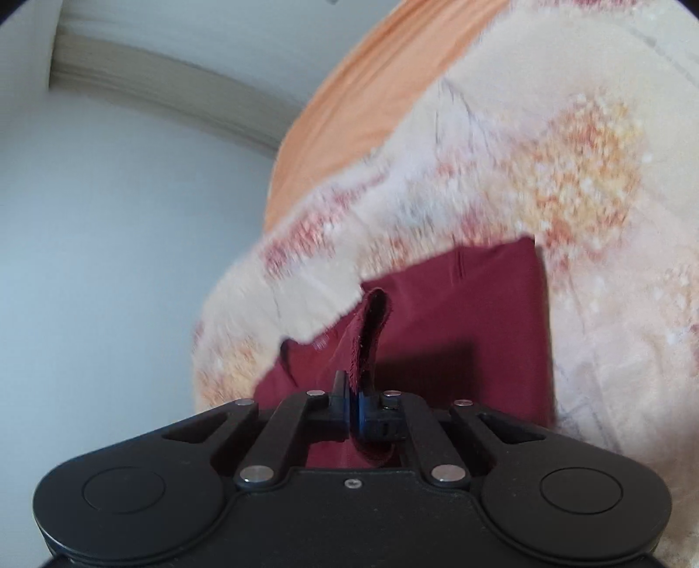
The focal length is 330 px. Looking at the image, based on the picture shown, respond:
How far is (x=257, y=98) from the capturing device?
2.009 meters

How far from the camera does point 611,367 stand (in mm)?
137

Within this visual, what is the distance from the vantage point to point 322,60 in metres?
1.859

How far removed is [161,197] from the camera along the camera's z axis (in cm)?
178.7

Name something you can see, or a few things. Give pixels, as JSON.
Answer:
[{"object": "red sleeve cuff", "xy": [371, 331]}]

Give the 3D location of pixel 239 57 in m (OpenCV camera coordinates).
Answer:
(-0.817, -1.731, 1.747)

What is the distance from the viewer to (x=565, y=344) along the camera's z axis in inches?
6.36

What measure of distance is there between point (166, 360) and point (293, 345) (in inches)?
55.29

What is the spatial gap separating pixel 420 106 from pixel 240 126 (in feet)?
7.811

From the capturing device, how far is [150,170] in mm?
1787

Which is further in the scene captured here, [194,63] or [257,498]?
[194,63]

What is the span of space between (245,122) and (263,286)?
2.257 metres

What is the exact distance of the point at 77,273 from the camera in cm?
129.7

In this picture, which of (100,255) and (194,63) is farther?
(194,63)

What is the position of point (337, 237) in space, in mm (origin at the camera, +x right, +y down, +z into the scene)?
(-19, -73, 370)

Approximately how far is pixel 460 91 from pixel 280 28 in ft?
7.191

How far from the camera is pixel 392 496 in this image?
0.167 feet

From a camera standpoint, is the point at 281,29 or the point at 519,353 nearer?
the point at 519,353
